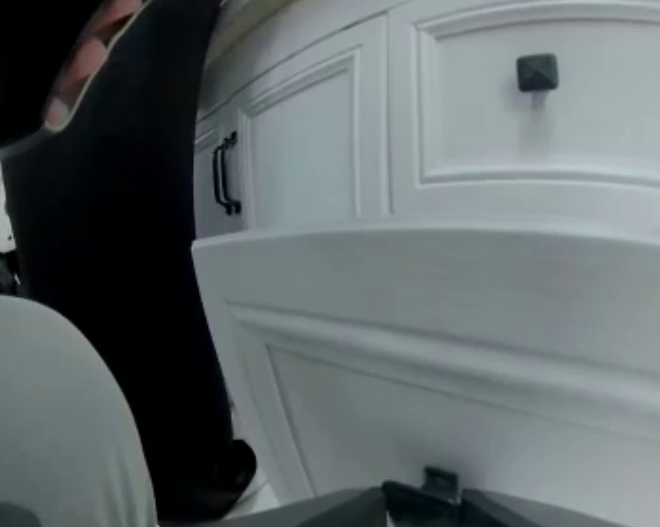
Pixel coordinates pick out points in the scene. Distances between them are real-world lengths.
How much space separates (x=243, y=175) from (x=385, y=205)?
265 millimetres

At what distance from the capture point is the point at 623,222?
5.19 inches

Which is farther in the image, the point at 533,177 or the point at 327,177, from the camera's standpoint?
the point at 327,177

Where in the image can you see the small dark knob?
(433, 493)

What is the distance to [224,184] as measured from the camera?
0.498 meters

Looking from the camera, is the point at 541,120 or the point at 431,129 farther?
the point at 431,129

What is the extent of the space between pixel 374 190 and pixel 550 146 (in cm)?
16.2

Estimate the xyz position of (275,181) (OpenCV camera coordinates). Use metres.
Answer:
(-0.073, -0.110, 0.408)

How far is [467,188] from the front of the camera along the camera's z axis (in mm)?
218

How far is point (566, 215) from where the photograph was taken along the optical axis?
16.2 cm

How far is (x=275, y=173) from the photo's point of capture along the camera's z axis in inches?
16.03

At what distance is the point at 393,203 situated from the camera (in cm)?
27.4

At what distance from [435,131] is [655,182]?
0.572ft

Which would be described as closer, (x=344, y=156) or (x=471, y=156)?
(x=471, y=156)

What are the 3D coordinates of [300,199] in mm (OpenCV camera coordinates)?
(-37, -78, 376)

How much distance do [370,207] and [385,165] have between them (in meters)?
0.043

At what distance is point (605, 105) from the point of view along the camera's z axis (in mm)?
137

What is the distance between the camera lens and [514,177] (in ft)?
0.621
